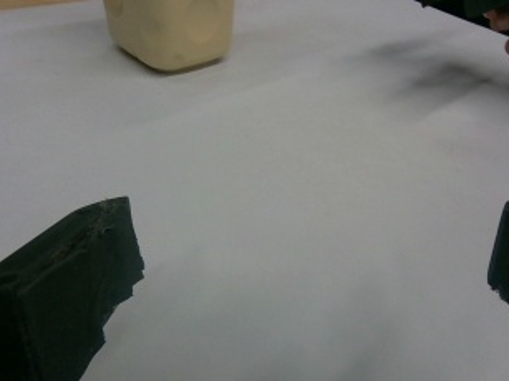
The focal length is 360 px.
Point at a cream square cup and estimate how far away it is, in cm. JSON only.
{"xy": [174, 32], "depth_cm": 26.1}
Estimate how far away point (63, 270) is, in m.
0.061
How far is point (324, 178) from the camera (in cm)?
22.5
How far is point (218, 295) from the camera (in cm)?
15.8
